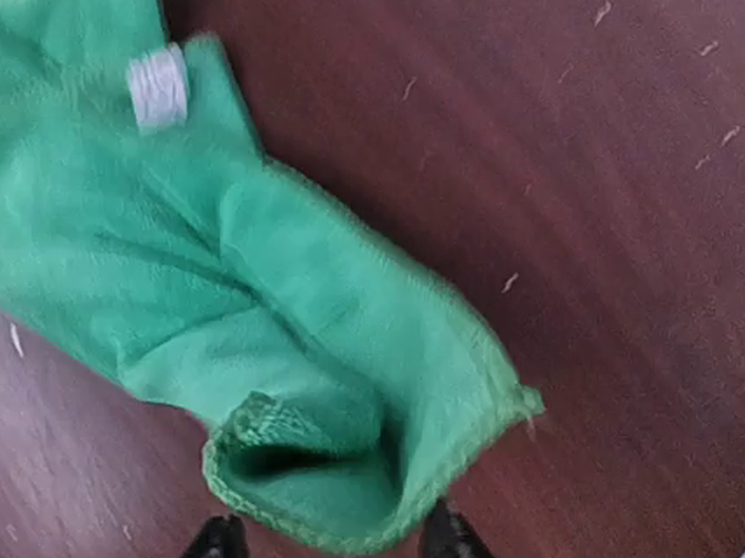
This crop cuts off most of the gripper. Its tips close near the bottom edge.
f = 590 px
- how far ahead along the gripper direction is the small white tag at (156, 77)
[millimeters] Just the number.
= 193
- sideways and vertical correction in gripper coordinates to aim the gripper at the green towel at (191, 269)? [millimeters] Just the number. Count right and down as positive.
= (-60, 30)
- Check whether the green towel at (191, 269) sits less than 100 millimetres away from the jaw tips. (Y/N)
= N.
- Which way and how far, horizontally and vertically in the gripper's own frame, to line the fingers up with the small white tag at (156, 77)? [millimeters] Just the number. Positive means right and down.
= (-78, -47)
